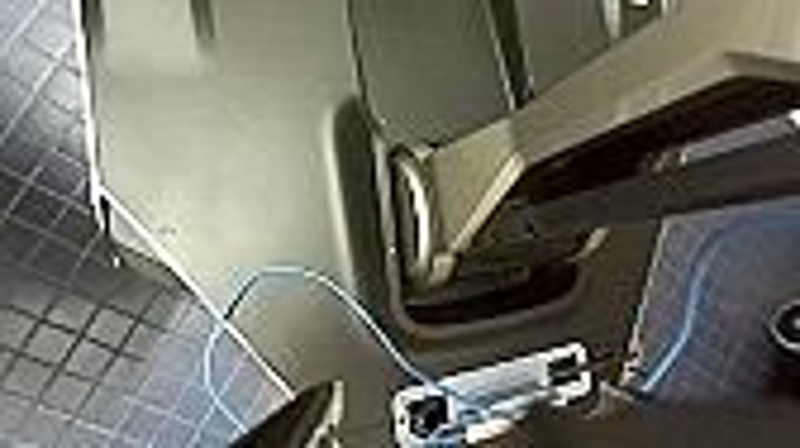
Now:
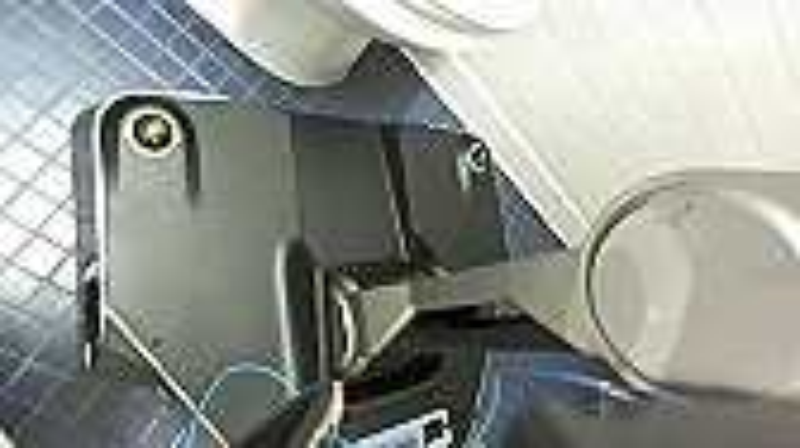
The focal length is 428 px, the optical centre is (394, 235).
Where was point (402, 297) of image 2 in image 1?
[497, 148]
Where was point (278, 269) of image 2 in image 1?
[326, 140]
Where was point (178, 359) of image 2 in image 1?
[196, 255]
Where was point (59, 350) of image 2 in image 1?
hidden
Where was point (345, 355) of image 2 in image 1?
[418, 252]
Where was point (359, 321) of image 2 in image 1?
[436, 202]
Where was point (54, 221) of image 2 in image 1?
hidden
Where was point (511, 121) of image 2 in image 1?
out of view
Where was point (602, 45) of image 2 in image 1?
out of view
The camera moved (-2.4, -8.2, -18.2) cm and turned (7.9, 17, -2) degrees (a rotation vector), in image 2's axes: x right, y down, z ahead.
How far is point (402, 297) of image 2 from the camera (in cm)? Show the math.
Match in image 1: (497, 148)
Lens distortion: small
With the camera's turn undone = (497, 148) rotated by (-7.9, -17, 2) degrees = (369, 211)
Disparity in y = 211 − 297 = -86 px
Pixels from centre = 211 − 235 = -24 px
Depth = (focal length × move down − pixels from centre × move ahead) / disparity = (428 × (-8.2) − (-24) × (-18.2)) / (-86) = (-3509.6 − 436.8) / (-86) = -3946.4 / (-86) = 45.9 cm
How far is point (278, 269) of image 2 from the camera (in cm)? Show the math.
Match in image 1: (326, 140)
Lens distortion: small
With the camera's turn undone = (326, 140) rotated by (-7.9, -17, 2) degrees = (191, 190)
Disparity in x = 191 − 278 = -87 px
Pixels from centre = 191 − 394 = -203 px
Depth = (focal length × move right − pixels from centre × move ahead) / disparity = (428 × (-2.4) − (-203) × (-18.2)) / (-87) = (-1027.2 − 3694.6) / (-87) = -4721.8 / (-87) = 54.3 cm
